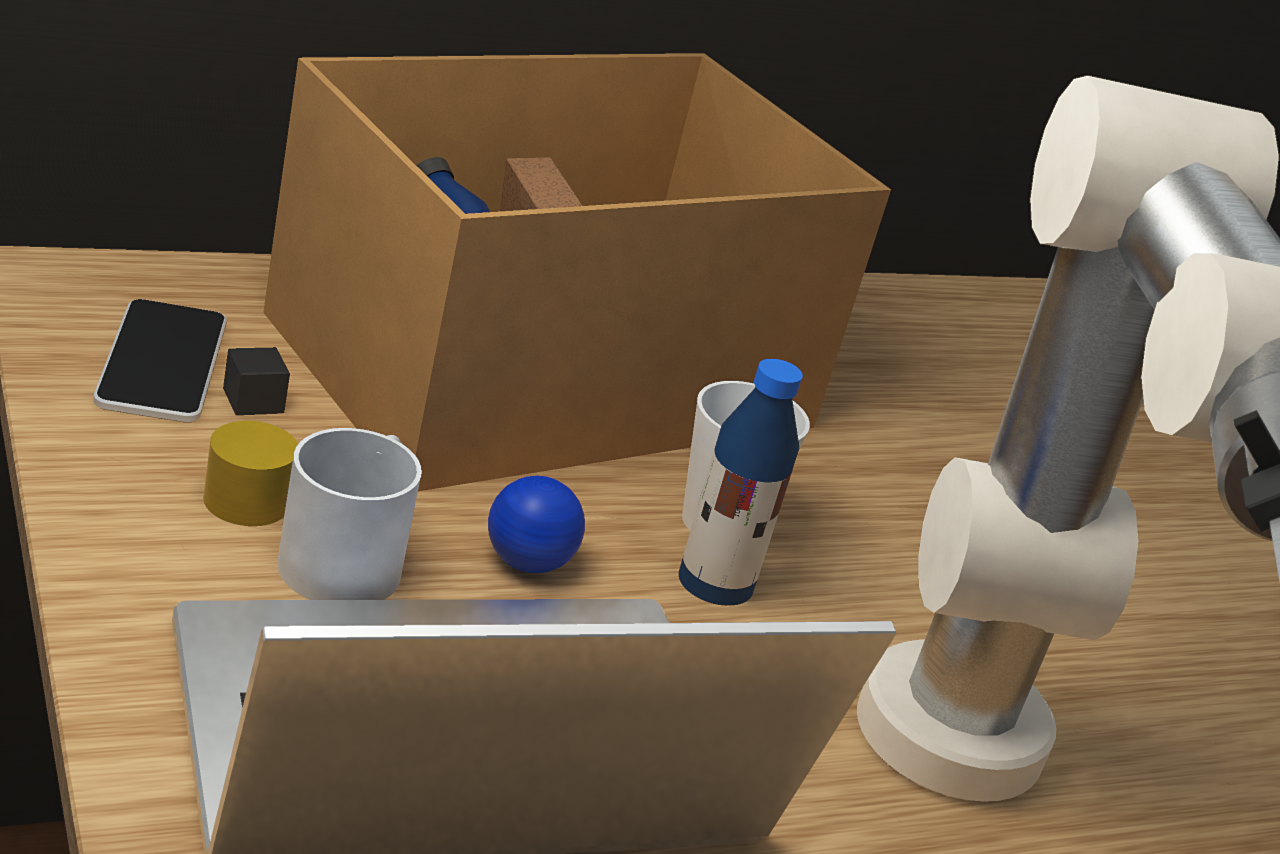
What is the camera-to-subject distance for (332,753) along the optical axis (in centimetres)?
92.0

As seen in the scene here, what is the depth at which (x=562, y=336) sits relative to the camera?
4.333 ft

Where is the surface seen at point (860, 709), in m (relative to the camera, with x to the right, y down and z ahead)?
(0.144, 0.185, 1.210)

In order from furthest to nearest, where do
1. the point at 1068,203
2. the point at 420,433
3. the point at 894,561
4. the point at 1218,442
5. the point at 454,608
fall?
the point at 894,561, the point at 420,433, the point at 454,608, the point at 1068,203, the point at 1218,442

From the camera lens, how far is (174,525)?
1229 mm

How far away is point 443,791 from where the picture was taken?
38.23 inches

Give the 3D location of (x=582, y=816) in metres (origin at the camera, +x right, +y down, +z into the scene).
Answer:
(-0.032, 0.216, 1.024)

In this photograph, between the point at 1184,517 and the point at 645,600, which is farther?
the point at 1184,517

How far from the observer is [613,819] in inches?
40.72

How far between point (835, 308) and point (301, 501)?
496mm

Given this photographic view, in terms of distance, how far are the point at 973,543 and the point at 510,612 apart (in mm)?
311

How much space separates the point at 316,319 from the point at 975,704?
1.908 ft

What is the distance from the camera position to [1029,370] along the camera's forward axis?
1088 mm

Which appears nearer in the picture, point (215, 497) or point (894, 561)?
point (215, 497)

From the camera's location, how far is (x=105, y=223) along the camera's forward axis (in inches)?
69.40

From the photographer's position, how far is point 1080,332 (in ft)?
3.467

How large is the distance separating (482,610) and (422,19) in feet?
2.490
